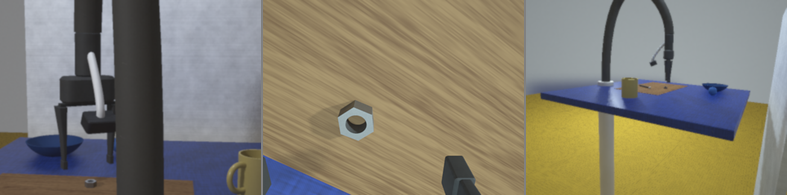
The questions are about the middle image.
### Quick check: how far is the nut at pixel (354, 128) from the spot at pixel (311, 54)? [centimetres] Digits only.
4.9

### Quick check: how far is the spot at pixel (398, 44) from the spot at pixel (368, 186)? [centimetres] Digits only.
10.3

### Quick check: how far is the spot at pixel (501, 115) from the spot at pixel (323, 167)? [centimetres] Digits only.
12.1

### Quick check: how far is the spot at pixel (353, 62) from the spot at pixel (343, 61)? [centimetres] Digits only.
0.5

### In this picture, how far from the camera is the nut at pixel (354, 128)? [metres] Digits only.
0.134

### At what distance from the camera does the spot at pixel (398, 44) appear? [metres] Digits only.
0.120

